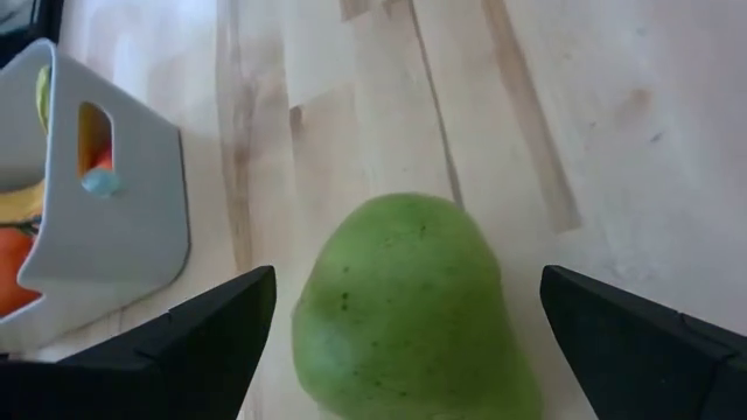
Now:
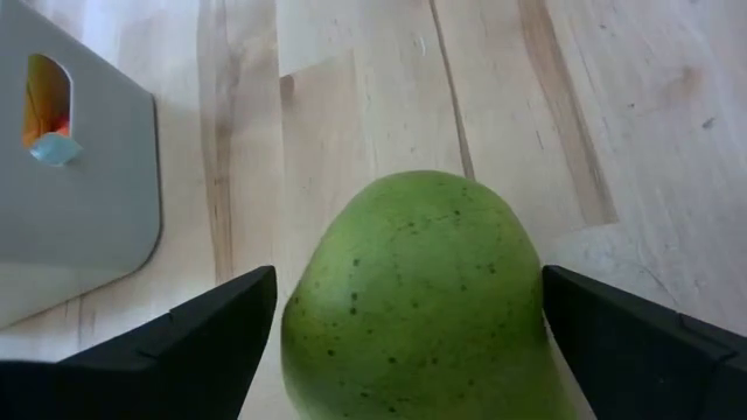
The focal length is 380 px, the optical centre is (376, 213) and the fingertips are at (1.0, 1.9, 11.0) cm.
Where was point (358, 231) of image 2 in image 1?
[347, 245]
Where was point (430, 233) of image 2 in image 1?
[401, 245]
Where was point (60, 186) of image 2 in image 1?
[106, 213]
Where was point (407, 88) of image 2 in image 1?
[400, 115]
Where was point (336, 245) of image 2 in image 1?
[331, 256]
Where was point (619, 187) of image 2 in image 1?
[582, 195]
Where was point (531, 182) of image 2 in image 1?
[509, 193]
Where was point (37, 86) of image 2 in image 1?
[83, 126]
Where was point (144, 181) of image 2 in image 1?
[173, 205]
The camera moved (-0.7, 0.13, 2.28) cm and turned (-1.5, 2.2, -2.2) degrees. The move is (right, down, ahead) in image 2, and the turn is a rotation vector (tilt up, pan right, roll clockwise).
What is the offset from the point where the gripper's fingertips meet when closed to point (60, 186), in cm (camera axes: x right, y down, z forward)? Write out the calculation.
In image 1: (106, 213)
Lens distortion: small
With the camera's turn undone = (106, 213) rotated by (1.5, -2.2, 2.2) degrees = (84, 192)
Parallax in x = 84 - 60 = 24 px
Pixels from centre = 84 - 376 = -292 px
Depth = (focal length × move right - pixels from centre × move ahead) / parallax = (380 × (-0.7) - (-292) × 2.28) / 24 = (-266 - (-665.76)) / 24 = 399.76 / 24 = 16.7 cm
Right of the camera ≈ -14.1 cm
Down from the camera ≈ -1.2 cm
Offset = (right, down, depth) - fingertips = (-14.1, -1.2, 16.7) - (1.0, 1.9, 11.0) = (-15.1, -3.1, 5.7) cm
Between the fingers? no
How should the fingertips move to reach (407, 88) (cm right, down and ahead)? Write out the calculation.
In image 1: (400, 115)
Lens distortion: small
With the camera's turn undone = (400, 115) rotated by (1.5, -2.2, 2.2) degrees = (389, 105)
Parallax in x = 389 - 407 = -18 px
Pixels from centre = 389 - 376 = 13 px
Depth = (focal length × move right - pixels from centre × move ahead) / parallax = (380 × (-0.7) - 13 × 2.28) / (-18) = (-266 - 29.64) / (-18) = -295.64 / (-18) = 16.4 cm
Right of the camera = (x - centre x) × depth / focal length = (407 - 376) × 16.4 / 380 = 1.3 cm
Down from the camera = (y - centre y) × depth / focal length = (88 - 213) × 16.4 / 380 = -5.4 cm
Offset = (right, down, depth) - fingertips = (1.3, -5.4, 16.4) - (1.0, 1.9, 11.0) = (0.3, -7.3, 5.4) cm
Between the fingers? no
